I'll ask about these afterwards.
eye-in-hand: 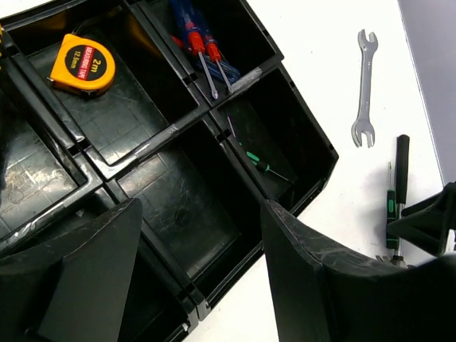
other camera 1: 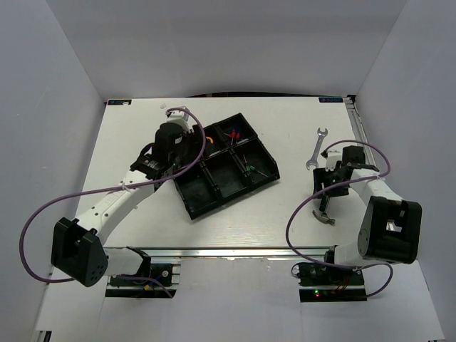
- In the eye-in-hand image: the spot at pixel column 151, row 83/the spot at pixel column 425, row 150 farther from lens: the spot at pixel column 425, row 150
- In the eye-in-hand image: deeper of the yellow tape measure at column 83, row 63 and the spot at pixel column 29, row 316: the yellow tape measure at column 83, row 63
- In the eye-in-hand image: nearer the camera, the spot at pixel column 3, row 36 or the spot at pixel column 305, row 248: the spot at pixel column 305, row 248
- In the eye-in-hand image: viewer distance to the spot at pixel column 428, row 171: 0.612 m
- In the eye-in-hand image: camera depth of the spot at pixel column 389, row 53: 0.609 m
